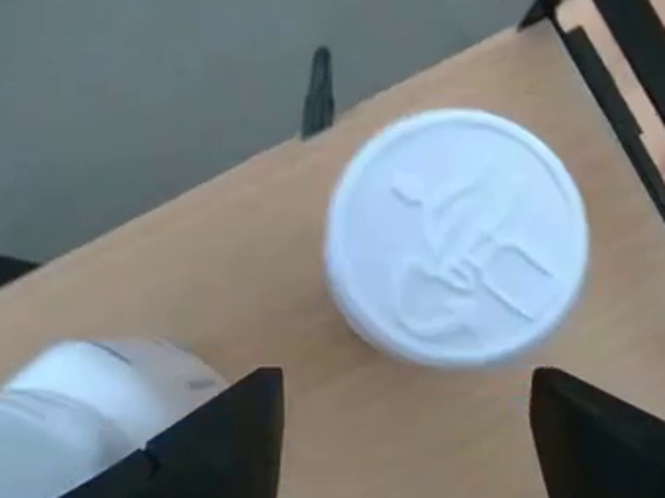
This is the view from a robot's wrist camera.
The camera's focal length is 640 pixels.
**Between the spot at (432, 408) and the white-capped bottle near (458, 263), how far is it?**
Approximately 8.1 centimeters

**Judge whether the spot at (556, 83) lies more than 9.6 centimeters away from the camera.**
Yes

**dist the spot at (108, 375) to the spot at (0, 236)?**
Approximately 122.1 centimeters

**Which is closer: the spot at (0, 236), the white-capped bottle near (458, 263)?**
The white-capped bottle near (458, 263)

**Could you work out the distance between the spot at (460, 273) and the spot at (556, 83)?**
Approximately 10.2 centimeters

